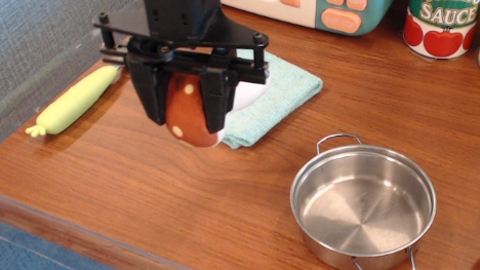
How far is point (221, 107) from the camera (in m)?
0.38
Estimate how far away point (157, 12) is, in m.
0.34
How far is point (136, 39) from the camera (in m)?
0.37
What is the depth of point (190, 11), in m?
0.34
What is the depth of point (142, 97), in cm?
38.0
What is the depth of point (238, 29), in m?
0.36
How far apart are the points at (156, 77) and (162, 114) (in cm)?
2.8
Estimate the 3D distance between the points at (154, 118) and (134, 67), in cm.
4.0
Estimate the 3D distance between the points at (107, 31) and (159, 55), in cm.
3.3
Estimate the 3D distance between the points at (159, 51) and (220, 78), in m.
0.04
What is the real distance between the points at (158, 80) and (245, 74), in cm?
5.9
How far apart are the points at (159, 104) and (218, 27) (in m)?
0.07
